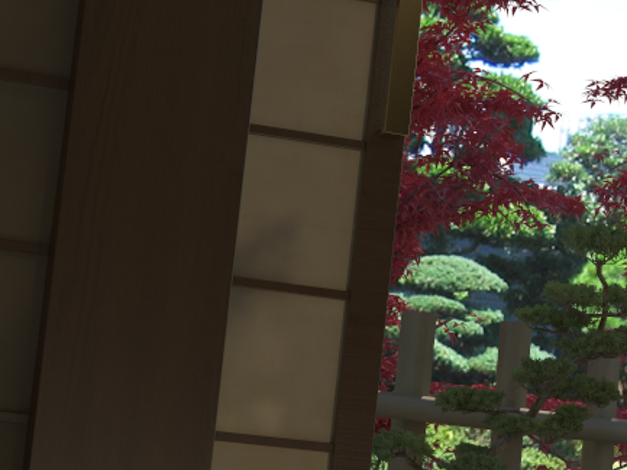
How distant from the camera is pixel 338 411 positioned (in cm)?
209

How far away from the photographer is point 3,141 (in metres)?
1.86

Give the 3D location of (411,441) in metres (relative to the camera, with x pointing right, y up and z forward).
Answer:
(0.32, -0.68, 4.25)

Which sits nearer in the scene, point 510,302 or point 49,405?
point 49,405

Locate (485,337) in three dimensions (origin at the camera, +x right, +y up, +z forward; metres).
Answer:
(1.16, -0.70, 8.84)

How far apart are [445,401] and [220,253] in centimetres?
260

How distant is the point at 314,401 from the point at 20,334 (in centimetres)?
51

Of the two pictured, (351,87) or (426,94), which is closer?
(351,87)

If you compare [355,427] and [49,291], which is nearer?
[49,291]

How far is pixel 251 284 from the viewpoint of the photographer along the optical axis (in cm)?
207

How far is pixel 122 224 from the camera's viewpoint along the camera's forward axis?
1814 mm

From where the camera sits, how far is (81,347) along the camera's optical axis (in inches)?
70.1

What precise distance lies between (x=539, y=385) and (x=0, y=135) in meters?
2.77

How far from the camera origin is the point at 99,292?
1.79m

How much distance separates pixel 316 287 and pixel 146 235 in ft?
1.24

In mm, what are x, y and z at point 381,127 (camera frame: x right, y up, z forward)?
(110, 176, 2152)

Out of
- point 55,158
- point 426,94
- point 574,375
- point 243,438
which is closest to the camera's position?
point 55,158

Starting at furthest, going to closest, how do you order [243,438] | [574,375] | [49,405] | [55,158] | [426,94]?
[574,375] → [426,94] → [243,438] → [55,158] → [49,405]

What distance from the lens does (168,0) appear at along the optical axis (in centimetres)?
186

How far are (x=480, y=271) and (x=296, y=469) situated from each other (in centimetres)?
691

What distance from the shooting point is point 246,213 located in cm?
208

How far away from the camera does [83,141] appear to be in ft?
5.93

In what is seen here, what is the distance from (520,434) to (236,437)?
239cm
